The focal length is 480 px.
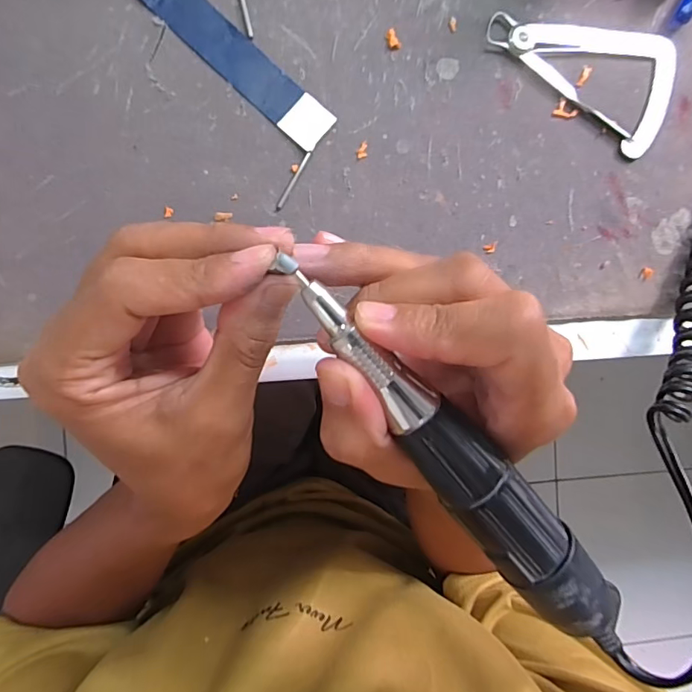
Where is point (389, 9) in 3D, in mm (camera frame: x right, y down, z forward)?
(20, -158, 230)

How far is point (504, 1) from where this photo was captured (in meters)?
0.24

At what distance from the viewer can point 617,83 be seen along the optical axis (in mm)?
248

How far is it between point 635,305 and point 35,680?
37.5 centimetres

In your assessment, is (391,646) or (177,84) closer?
(177,84)

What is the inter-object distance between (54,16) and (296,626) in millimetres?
328

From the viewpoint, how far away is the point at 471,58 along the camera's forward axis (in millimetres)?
237

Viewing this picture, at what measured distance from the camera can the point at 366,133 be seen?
230 mm

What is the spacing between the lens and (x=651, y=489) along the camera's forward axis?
1.24 m

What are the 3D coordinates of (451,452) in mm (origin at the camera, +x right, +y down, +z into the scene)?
(32, 33, 147)

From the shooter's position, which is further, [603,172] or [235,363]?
[603,172]

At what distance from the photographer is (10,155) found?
20.5 cm

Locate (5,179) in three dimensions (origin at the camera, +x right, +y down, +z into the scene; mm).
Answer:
(-149, -72, 205)

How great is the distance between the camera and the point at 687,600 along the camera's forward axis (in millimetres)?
1211

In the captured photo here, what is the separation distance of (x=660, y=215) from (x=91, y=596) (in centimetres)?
38.0

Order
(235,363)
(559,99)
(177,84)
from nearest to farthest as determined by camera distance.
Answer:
1. (235,363)
2. (177,84)
3. (559,99)

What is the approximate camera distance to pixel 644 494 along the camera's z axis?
125.8 cm

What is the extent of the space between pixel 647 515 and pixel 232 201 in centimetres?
141.5

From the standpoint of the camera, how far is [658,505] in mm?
1232

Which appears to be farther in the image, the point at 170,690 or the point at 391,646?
the point at 391,646

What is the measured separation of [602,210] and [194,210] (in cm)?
20.0

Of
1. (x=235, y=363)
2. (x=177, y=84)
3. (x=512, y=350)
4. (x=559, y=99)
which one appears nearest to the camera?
(x=512, y=350)

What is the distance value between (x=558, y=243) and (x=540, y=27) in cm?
10.4
